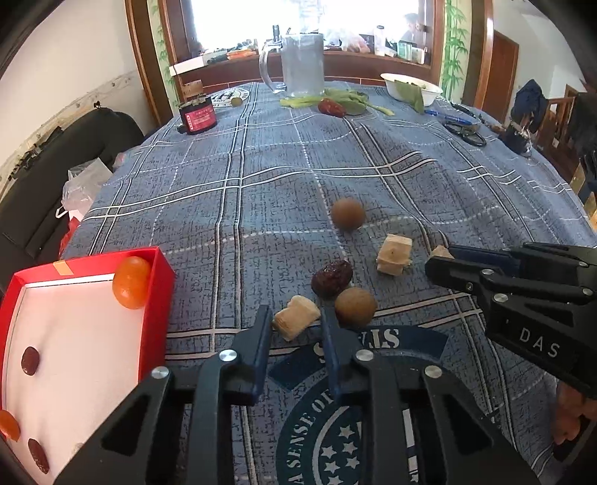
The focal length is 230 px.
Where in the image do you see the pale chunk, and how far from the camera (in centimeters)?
[296,316], 11.2 centimeters

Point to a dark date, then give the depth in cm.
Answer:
[331,278], 12.6 cm

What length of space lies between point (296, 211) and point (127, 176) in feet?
0.83

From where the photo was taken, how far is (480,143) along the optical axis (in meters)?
0.27

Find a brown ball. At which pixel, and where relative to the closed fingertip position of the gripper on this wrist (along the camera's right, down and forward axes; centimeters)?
(355, 306), offset (3.0, -0.8, -2.1)

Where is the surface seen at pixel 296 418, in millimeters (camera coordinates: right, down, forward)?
(0, 81, 92)

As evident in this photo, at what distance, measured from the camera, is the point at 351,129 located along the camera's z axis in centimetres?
24.9

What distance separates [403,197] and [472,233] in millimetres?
72

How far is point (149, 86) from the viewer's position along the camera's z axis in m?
0.84

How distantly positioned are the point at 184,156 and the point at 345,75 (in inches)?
31.22

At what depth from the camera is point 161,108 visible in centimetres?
100.3

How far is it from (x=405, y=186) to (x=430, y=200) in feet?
0.09

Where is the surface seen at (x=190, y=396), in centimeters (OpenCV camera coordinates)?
(-3.7, 5.0, 6.3)

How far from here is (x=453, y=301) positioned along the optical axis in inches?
4.84

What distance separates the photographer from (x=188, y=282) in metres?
0.14

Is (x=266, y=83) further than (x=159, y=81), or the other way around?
(x=159, y=81)

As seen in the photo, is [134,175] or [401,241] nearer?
[401,241]

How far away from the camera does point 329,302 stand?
0.13m

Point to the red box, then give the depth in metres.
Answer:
(159,295), 0.120 metres

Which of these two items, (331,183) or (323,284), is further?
(331,183)

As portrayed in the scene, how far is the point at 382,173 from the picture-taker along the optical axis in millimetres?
210
